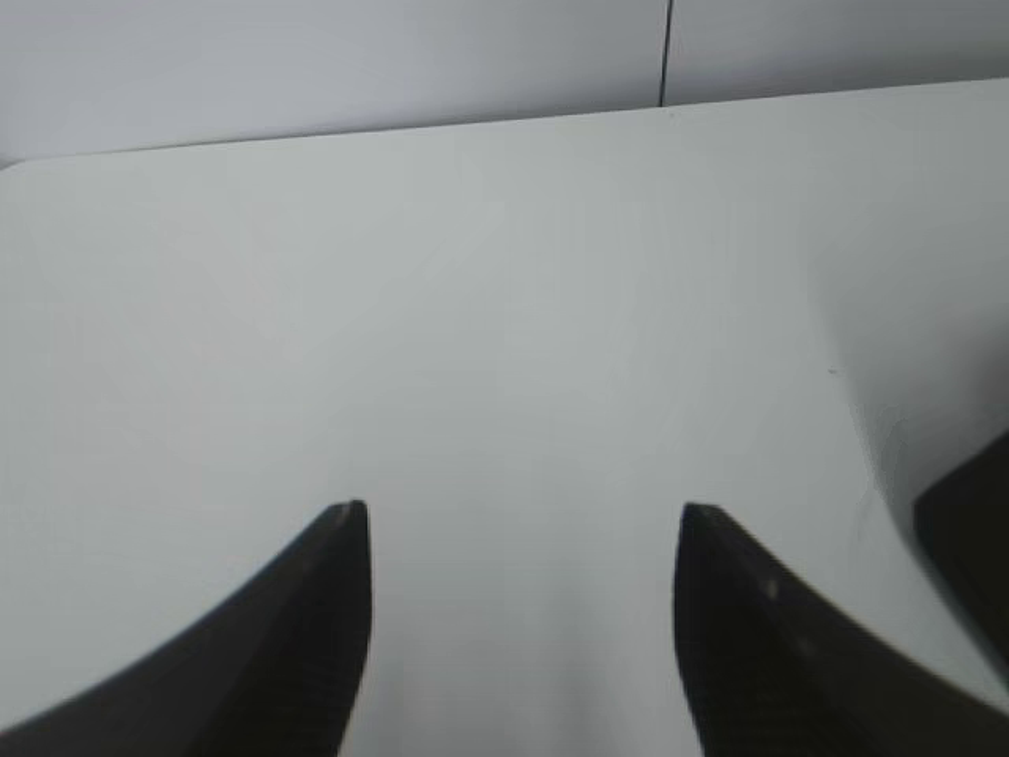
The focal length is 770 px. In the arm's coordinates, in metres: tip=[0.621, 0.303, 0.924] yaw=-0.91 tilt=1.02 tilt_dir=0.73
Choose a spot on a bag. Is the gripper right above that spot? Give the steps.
Bag: at (970, 529)
Going straight down, the gripper lands at: (559, 744)
Offset right in the image ≈ 0.132 m
Offset up in the image ≈ 0.059 m
Image right, in the arm's axes = (cos(yaw), sin(yaw)) = (cos(-0.91), sin(-0.91)) = (0.614, -0.790)
Image up, in the arm's axes = (-sin(yaw), cos(yaw)) = (0.790, 0.614)
Move = offset right × image right + offset up × image up = 0.132 × (0.614, -0.790) + 0.059 × (0.790, 0.614) = (0.128, -0.068) m
Goal = tip + move = (0.621, 0.303) + (0.128, -0.068) = (0.749, 0.235) m
Distance to move = √(0.128² + (-0.068)²) = 0.145 m
Lined up (within 0.02 m)? 0.145 ≥ 0.02, so no
